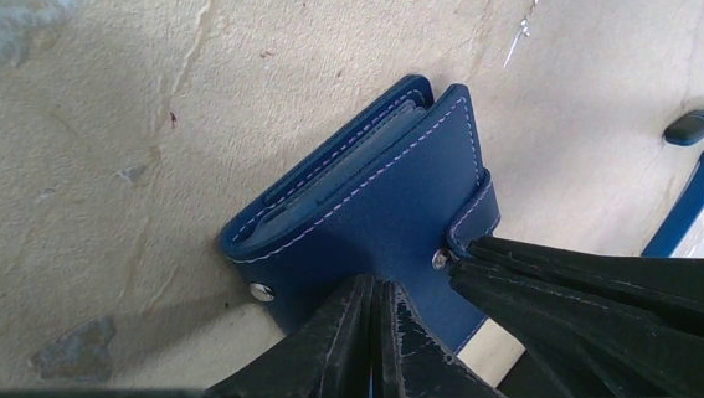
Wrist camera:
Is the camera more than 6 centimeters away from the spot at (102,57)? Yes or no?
Yes
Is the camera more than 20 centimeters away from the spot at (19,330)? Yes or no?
No
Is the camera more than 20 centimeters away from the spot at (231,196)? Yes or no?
No
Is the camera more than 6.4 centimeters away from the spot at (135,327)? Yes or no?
Yes
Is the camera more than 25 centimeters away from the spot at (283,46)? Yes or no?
No
